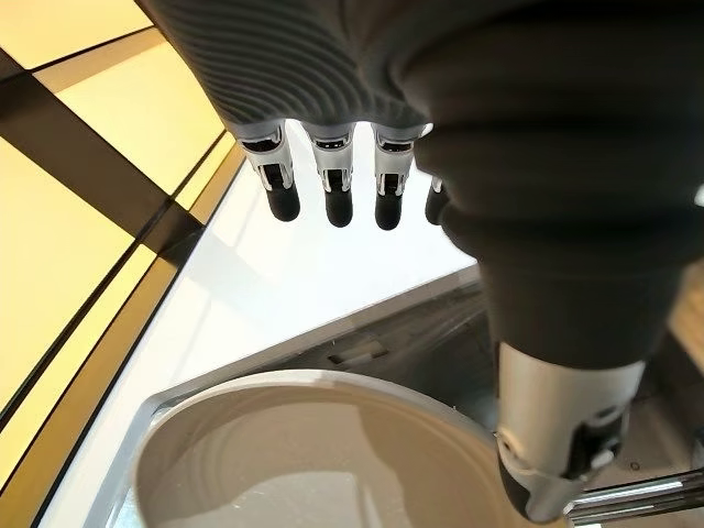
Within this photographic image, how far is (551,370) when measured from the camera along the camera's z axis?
6.2cm

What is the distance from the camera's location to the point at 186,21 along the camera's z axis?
0.216 ft

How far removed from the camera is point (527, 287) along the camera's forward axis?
0.058 m

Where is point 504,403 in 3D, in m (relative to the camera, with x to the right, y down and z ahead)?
(0.031, 0.026, 0.074)

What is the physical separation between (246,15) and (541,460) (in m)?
0.103

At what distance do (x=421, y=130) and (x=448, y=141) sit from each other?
0.067 metres

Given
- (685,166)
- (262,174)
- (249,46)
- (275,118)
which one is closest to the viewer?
(685,166)

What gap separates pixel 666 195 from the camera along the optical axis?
47mm

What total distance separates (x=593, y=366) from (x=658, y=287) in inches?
0.63

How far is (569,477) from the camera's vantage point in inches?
2.77

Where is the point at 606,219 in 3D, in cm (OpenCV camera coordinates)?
(3.5, -0.9, 5.0)

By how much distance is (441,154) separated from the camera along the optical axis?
0.058 metres

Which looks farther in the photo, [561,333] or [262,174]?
[262,174]

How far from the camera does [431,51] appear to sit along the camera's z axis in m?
0.051

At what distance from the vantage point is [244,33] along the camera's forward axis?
6.7 centimetres

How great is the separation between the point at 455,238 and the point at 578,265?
0.020 metres

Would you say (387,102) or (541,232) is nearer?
(541,232)

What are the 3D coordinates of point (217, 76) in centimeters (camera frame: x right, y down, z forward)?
(-3.3, -4.8, 8.0)

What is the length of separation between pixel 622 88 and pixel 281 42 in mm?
59

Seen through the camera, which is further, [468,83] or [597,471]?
[597,471]

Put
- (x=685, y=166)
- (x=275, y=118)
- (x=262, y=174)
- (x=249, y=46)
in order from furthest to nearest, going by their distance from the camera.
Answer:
(x=262, y=174) → (x=275, y=118) → (x=249, y=46) → (x=685, y=166)

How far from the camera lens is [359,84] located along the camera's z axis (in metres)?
0.080
